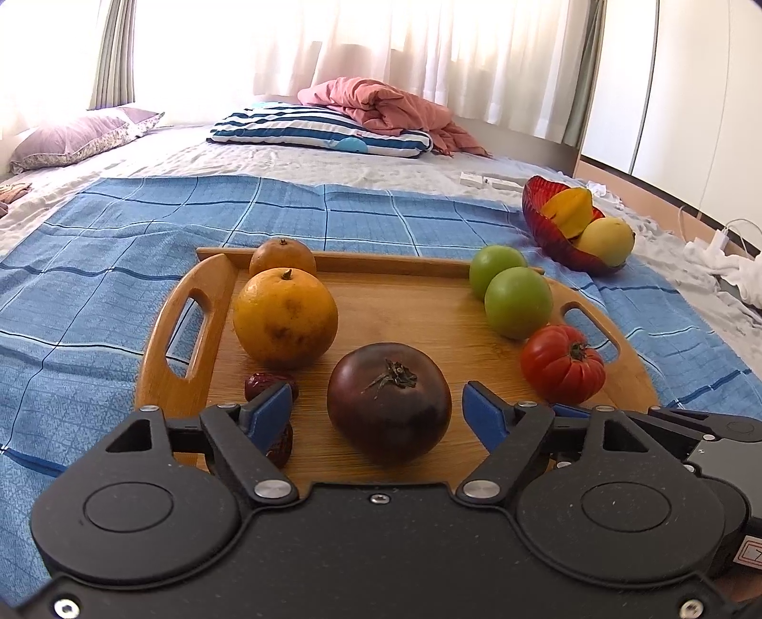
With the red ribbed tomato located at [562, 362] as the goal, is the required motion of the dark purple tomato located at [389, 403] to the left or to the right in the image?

right

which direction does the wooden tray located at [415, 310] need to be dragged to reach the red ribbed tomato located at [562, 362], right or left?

right

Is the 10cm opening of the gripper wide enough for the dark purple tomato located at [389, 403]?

yep

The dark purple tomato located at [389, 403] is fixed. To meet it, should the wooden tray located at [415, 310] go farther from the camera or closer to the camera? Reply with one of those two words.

closer

